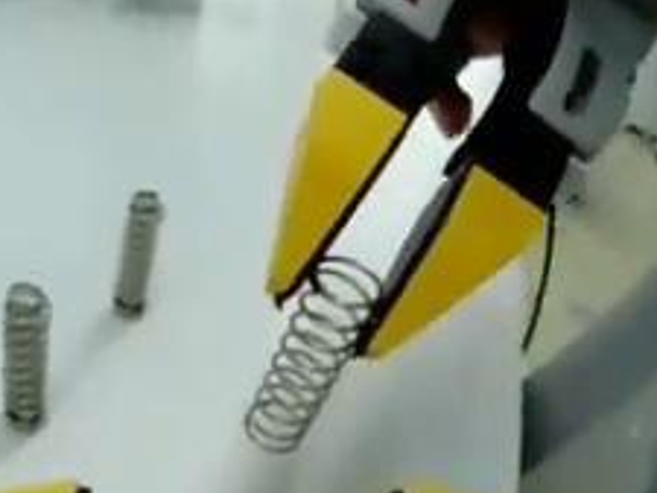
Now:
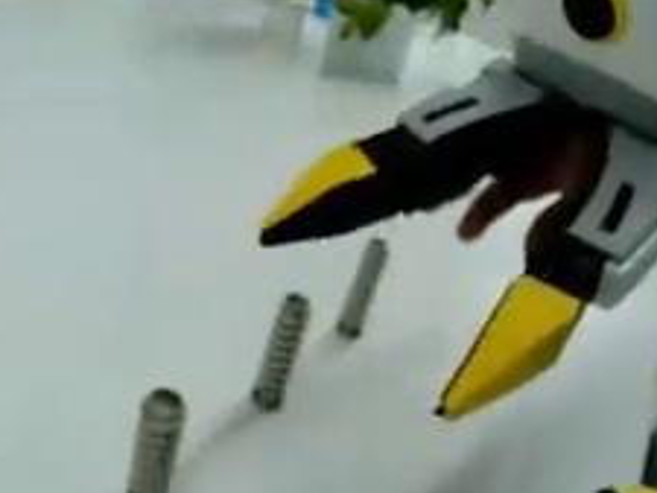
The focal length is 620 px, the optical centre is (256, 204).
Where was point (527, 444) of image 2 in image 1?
[374, 425]
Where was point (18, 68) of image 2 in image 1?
out of view
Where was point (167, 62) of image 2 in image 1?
out of view
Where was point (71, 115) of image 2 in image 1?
out of view
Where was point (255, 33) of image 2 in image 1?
out of view
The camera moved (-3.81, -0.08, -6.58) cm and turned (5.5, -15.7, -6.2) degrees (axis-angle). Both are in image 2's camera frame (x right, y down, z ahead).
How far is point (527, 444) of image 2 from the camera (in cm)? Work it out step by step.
Match in image 1: (374, 425)
Lens distortion: too large to triangulate
Depth by eye ≈ 27.7 cm
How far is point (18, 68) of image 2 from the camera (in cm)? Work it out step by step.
Match in image 1: out of view, so can't triangulate
Depth by eye ≈ 66.8 cm
